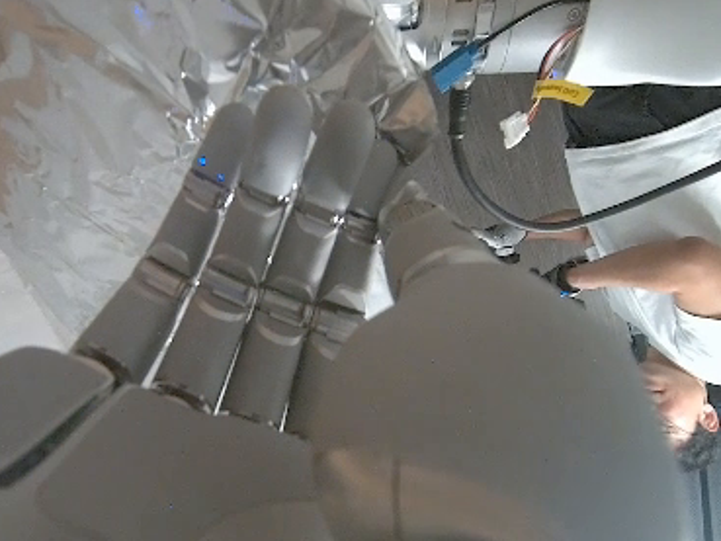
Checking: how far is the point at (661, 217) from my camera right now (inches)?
44.4 inches
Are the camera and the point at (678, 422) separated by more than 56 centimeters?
Yes
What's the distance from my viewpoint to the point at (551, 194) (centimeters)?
183.4 centimeters
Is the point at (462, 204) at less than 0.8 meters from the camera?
No
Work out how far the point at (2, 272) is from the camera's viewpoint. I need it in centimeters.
47.2 centimeters
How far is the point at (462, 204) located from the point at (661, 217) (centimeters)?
84.4 centimeters
